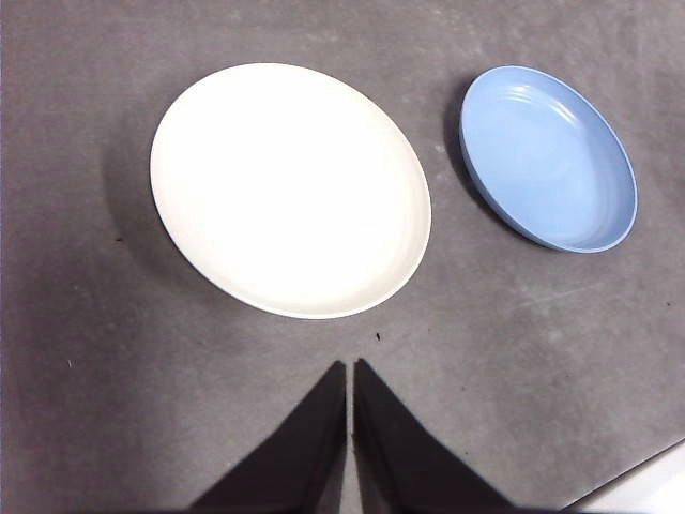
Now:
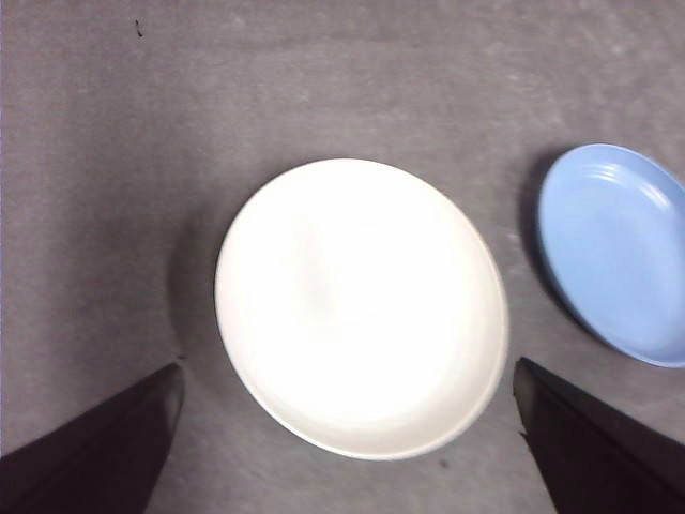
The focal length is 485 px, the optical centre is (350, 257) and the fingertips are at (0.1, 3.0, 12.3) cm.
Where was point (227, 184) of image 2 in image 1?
[160, 89]
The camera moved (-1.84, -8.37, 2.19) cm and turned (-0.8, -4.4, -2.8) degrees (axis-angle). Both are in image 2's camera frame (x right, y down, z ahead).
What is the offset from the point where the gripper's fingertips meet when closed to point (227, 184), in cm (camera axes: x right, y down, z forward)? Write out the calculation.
Match in image 1: (160, 89)
Lens distortion: small
Without the rotation = (160, 89) rotated by (0.8, 4.4, 2.8) degrees = (209, 78)
Parallax in y = 78 - 184 = -106 px
Pixels from centre = 78 - 257 = -179 px
Depth = (focal length * move down - pixels from centre * move ahead) / parallax = (485 * (-8.37) - (-179) * 2.19) / (-106) = (-4059.45 - (-392.01)) / (-106) = -3667.44 / (-106) = 34.6 cm
Right of the camera = (x - centre x) * depth / focal length = (227 - 350) * 34.6 / 485 = -8.8 cm
Down from the camera = (y - centre y) * depth / focal length = (184 - 257) * 34.6 / 485 = -5.2 cm
Offset = (right, down, depth) - fingertips = (-8.8, -5.2, 34.6) - (0.1, 3.0, 12.3) = (-8.9, -8.2, 22.3) cm
Would the fingertips close on that exact spot? no
